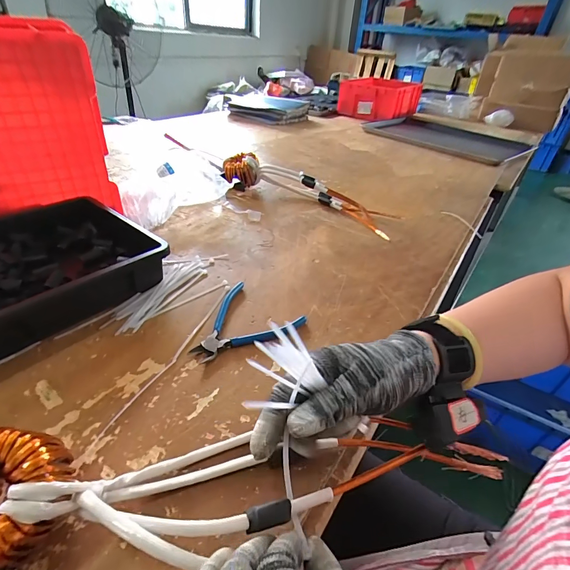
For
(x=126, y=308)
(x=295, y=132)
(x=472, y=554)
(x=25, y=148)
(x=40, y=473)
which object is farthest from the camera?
(x=295, y=132)

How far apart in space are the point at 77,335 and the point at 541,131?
212.5cm

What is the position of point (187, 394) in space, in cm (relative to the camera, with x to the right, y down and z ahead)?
(-10.3, 11.6, 35.6)

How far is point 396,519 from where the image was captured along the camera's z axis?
415 millimetres

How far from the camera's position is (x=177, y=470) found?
290 millimetres

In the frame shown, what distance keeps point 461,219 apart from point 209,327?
60.6 cm

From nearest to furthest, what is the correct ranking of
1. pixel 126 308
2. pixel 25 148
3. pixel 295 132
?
pixel 126 308, pixel 25 148, pixel 295 132

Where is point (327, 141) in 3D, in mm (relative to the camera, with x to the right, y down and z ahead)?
(156, -525, 1233)

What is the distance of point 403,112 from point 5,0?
2311 mm

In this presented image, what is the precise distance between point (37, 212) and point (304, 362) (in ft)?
1.796

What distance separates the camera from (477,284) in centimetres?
196.9

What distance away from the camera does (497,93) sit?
1.694 m

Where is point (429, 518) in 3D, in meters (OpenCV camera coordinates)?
(0.178, 0.287, 0.414)

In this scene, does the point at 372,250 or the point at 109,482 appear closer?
the point at 109,482

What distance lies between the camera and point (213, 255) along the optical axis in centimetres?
58.2

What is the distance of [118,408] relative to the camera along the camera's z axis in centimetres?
33.8

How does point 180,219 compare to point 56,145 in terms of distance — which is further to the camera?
point 180,219

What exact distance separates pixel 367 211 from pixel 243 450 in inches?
22.20

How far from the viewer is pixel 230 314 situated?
18.16 inches

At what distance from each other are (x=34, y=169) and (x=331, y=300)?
49.9 cm

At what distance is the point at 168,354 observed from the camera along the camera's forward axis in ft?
1.300

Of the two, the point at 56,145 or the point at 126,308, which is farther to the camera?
the point at 56,145

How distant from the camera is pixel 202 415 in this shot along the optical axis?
0.337 m
